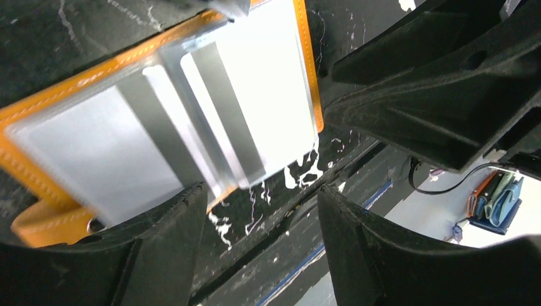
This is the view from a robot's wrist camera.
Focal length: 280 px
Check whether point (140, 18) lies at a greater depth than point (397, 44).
nope
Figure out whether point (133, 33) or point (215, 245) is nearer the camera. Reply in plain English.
Point (133, 33) sits closer.
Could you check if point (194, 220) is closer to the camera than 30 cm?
yep
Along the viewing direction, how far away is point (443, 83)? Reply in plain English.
12.2 cm.
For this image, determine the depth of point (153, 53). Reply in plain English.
12.2 cm, roughly.
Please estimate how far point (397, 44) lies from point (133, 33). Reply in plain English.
Close to 14.1 cm.
